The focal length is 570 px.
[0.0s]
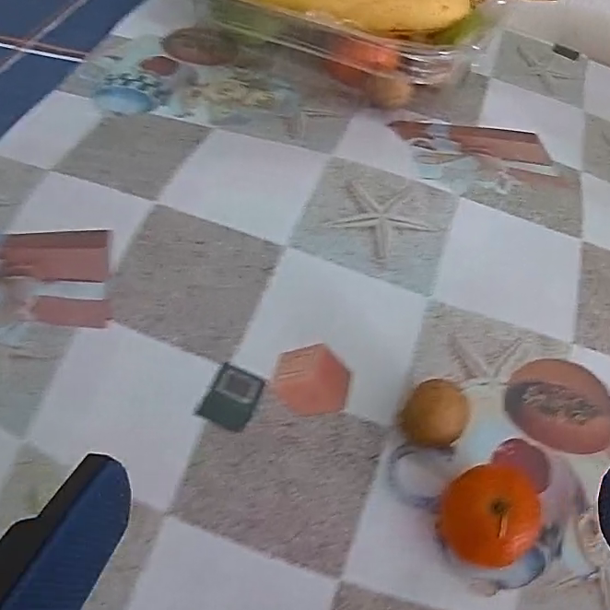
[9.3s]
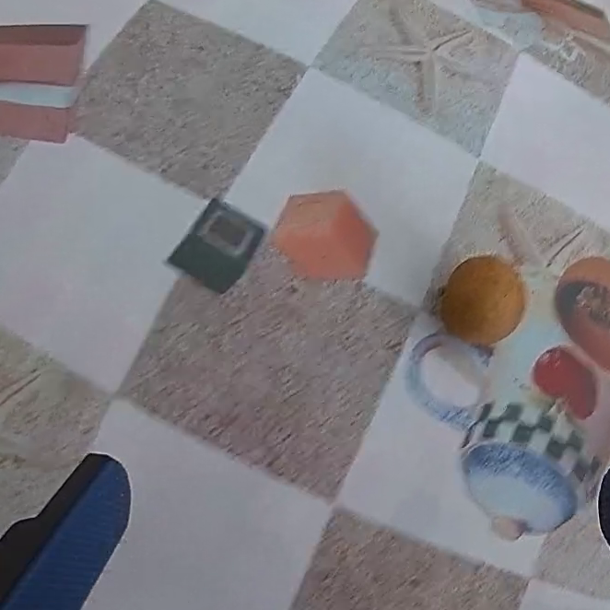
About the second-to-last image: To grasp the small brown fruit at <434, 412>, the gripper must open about 1.0 inches.
